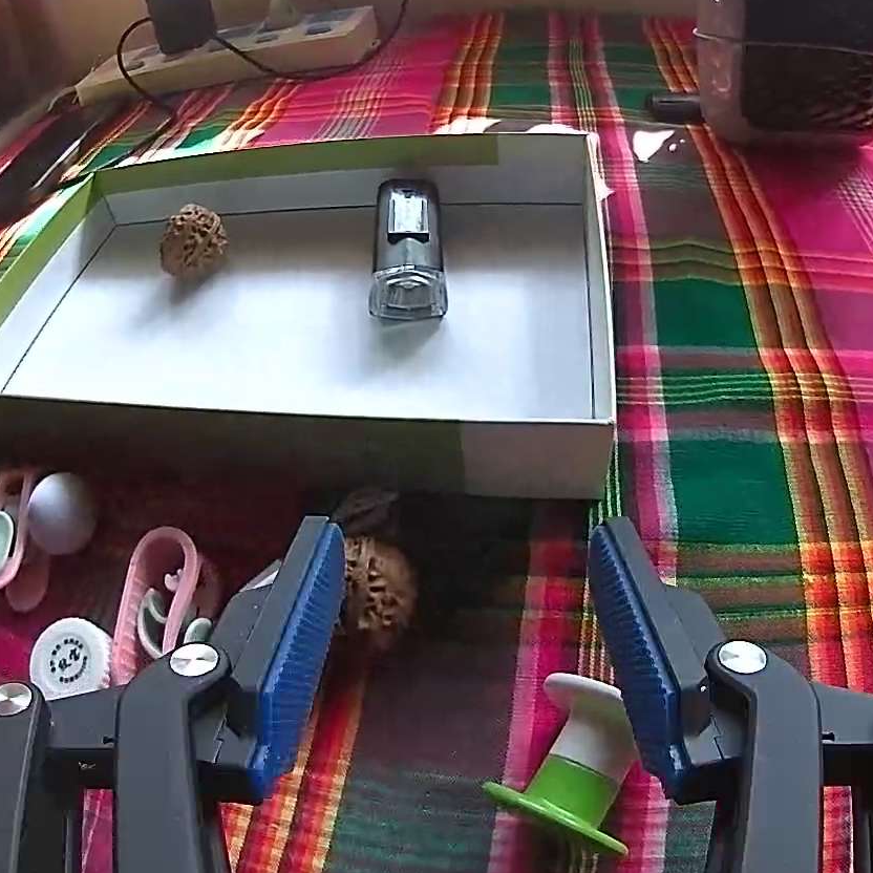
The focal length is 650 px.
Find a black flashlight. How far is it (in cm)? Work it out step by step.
Position in the image: (408, 247)
Edge pixels: (375, 250), (441, 250)
Size in pixels = 441 - 375 = 66 px
Real size ≈ 2.3 cm
Depth = focal length * real size / size in pixels = 650 * 2.3 / 66 = 22.7 cm
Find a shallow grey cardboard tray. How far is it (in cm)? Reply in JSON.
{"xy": [298, 425], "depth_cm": 16.1}
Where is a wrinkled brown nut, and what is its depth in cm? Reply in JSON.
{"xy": [193, 238], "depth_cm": 24.2}
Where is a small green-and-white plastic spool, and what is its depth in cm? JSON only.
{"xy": [562, 771], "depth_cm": 10.8}
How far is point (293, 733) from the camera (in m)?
0.08
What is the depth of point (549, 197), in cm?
26.6
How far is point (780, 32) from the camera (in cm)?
24.6
